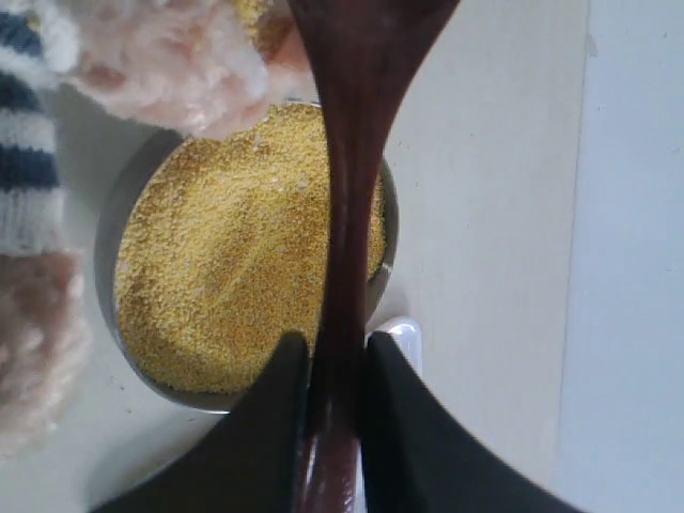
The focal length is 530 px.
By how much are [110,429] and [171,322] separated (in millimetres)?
111

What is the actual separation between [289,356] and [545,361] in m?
0.622

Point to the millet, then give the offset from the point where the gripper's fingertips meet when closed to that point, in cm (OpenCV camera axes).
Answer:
(236, 268), offset (-4.9, -1.6, 12.9)

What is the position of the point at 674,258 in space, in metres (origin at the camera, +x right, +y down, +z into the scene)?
(0.323, 0.023, 0.514)

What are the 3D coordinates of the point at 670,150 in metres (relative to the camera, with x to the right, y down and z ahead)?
(0.291, -0.074, 0.469)

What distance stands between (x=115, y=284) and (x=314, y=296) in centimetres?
10.6

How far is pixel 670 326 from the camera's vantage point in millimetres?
555

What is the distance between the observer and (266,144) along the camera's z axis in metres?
0.226

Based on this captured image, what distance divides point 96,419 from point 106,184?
129mm

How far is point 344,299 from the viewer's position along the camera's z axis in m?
0.103

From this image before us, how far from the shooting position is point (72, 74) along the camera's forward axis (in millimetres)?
115

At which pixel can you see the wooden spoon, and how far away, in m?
[358,160], 0.102 m

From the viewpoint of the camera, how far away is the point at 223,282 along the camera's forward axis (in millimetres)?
245

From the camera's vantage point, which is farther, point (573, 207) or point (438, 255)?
point (573, 207)

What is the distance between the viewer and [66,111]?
22.7cm

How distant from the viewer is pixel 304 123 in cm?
23.0

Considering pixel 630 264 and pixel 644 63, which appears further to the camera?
pixel 630 264

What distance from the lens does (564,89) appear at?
1.593 ft

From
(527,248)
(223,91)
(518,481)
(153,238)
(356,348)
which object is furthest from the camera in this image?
(527,248)
